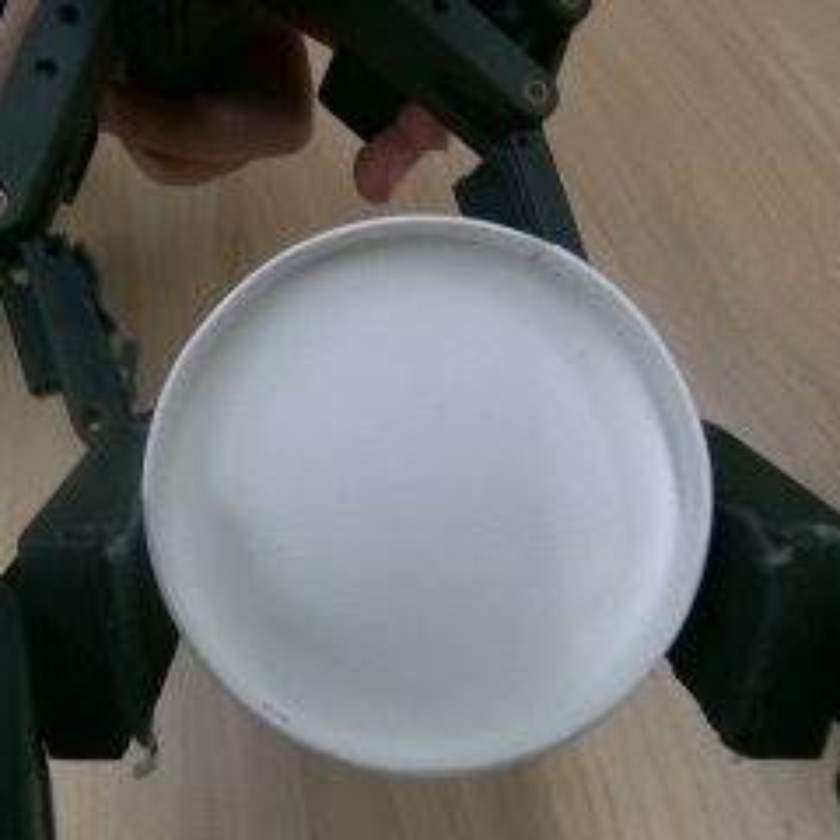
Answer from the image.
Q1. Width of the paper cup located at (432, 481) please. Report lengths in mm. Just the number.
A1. 56

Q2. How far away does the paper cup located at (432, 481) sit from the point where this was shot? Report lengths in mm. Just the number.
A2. 78

